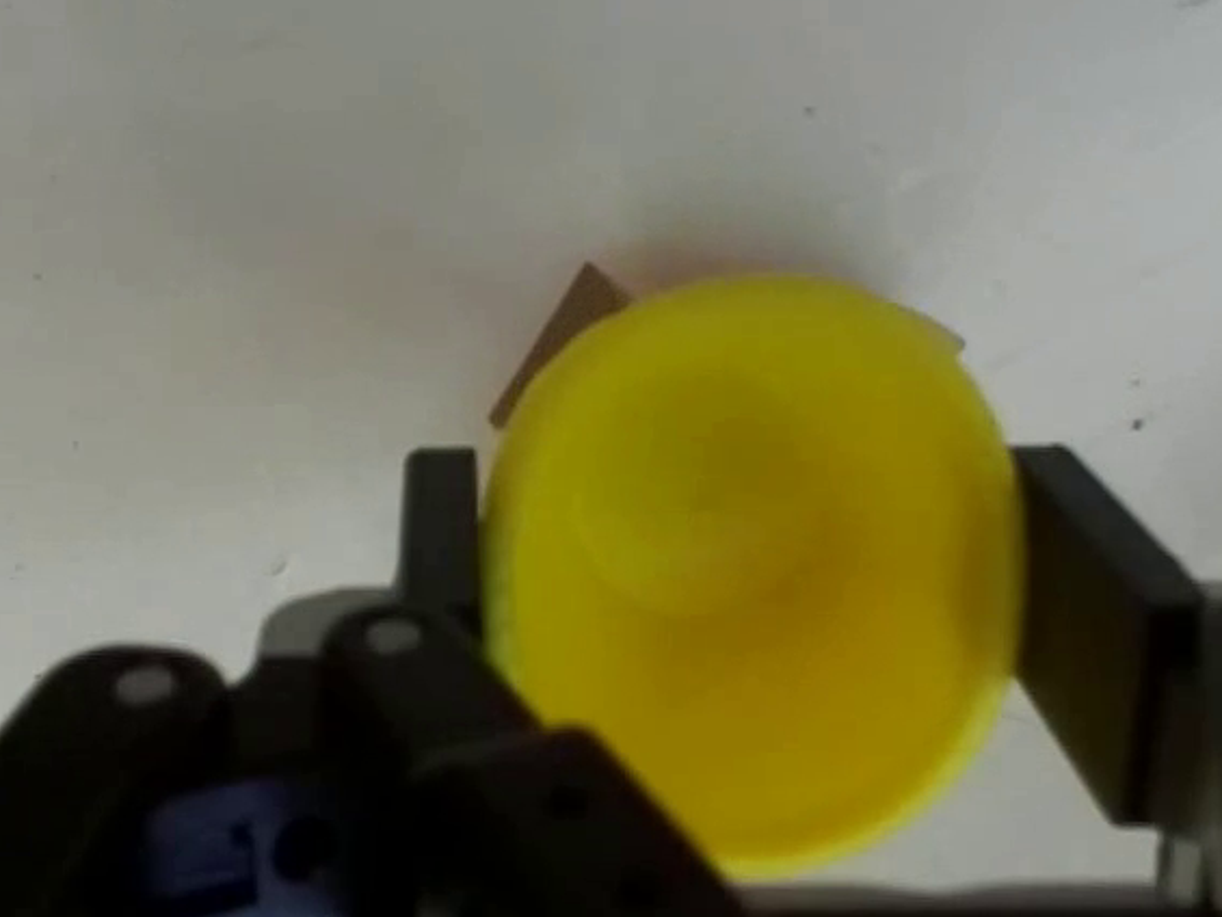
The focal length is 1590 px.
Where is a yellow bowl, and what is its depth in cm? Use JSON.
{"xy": [751, 489], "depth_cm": 17.8}
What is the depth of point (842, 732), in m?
0.164
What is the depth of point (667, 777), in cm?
16.6
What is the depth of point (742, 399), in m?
0.174
